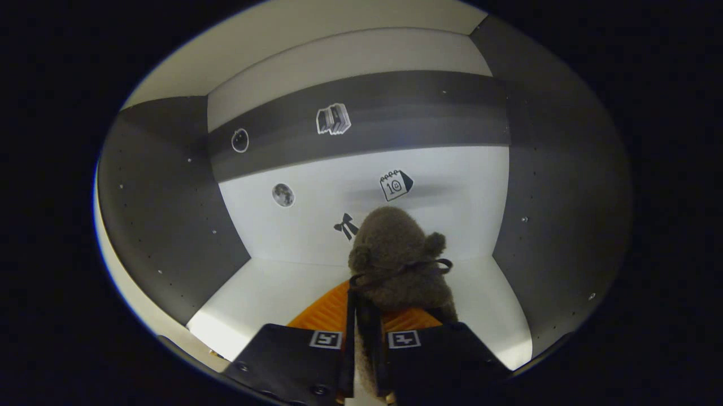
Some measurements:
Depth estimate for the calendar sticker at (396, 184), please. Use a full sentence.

From the viewpoint of this photo, the calendar sticker at (396, 184) is 0.224 m away.

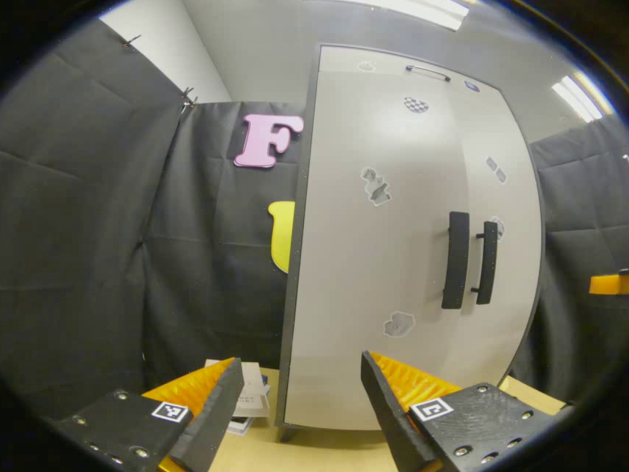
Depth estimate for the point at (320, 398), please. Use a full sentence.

From the viewpoint of this photo, the point at (320, 398) is 0.344 m away.

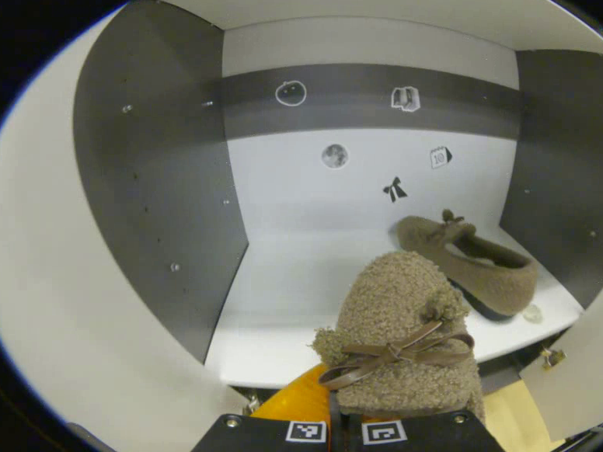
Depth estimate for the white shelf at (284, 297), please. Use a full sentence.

From the viewpoint of this photo, the white shelf at (284, 297) is 0.317 m away.

